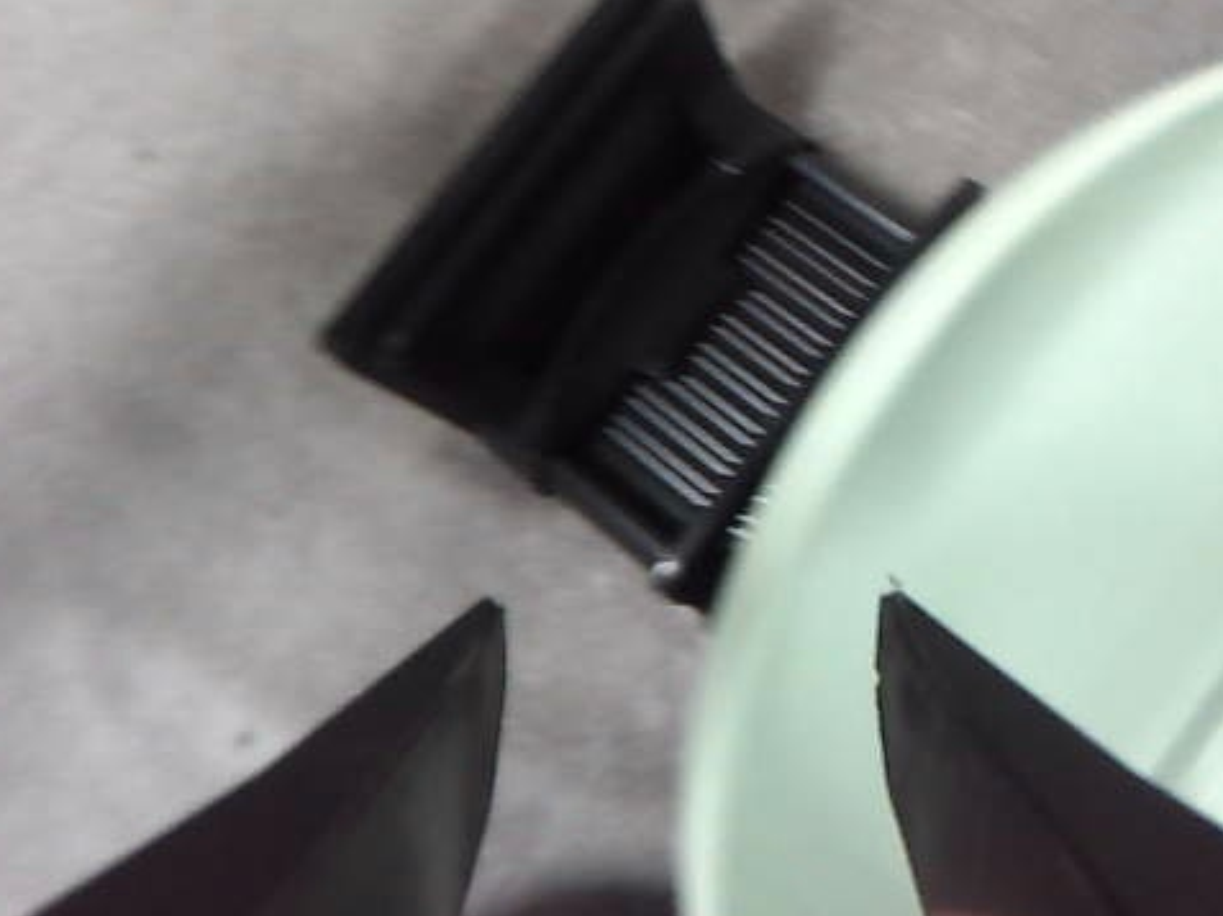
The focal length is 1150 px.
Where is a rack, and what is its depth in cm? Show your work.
Location: (585, 283)
Edges: (514, 471), (769, 114)
Apparent size = √((769 - 514)² + (471 - 114)²) = 439 px
True size ≈ 11.1 cm
Depth = focal length · true size / apparent size = 1150 · 11.1 / 439 = 29.1 cm
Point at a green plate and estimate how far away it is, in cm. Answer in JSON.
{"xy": [1126, 468], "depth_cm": 20.2}
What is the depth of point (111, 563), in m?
0.328
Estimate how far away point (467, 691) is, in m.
0.104
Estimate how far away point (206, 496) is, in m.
0.327
